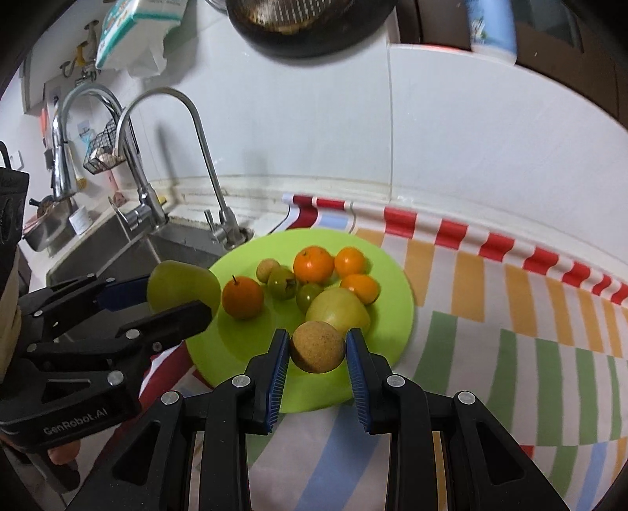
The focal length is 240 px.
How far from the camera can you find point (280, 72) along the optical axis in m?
0.24

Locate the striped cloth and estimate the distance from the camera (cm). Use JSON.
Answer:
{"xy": [510, 334], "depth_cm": 17.5}

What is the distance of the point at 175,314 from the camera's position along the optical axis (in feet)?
0.34

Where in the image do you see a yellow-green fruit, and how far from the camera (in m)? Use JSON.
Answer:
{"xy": [338, 311], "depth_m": 0.169}

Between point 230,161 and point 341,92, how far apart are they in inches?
9.35

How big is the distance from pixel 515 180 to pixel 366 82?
0.680ft

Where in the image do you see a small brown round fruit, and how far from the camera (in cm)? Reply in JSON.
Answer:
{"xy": [318, 346], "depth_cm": 11.0}

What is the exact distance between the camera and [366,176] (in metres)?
0.30

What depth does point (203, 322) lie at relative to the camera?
12.0cm

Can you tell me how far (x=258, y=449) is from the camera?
0.445 ft

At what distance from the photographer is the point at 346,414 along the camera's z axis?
0.15m

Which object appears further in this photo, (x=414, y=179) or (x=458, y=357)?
(x=414, y=179)

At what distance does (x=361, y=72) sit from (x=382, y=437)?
349 mm

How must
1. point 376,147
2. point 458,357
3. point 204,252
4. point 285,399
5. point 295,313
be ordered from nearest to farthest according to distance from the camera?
point 285,399, point 458,357, point 295,313, point 376,147, point 204,252

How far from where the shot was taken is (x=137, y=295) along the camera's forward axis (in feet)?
0.42

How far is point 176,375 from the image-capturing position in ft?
0.60

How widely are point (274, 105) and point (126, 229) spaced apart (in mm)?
542

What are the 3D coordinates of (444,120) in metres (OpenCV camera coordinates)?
(0.140, -0.165, 0.201)

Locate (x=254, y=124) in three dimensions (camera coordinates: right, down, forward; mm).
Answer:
(-95, -221, 312)

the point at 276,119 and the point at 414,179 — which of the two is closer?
the point at 414,179
